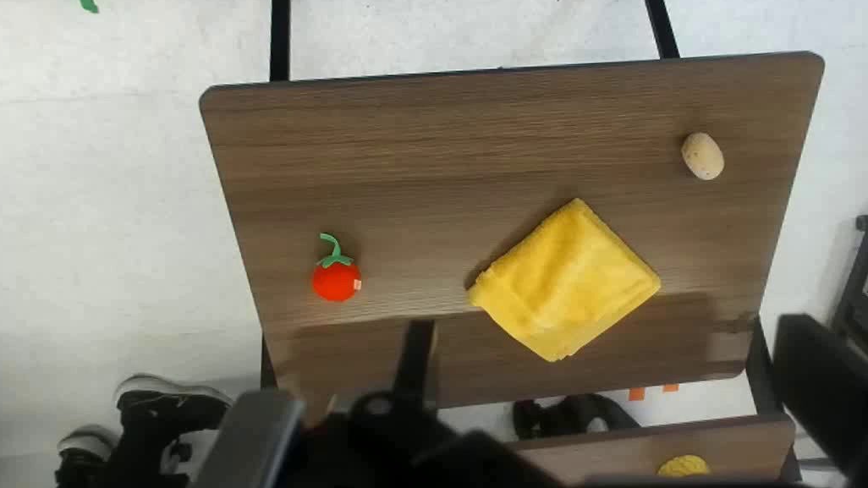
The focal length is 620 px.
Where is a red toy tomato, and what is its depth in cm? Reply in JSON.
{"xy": [336, 281], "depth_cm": 65.8}
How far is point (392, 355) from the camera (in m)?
0.78
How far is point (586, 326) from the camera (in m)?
0.77
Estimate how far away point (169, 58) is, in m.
1.20
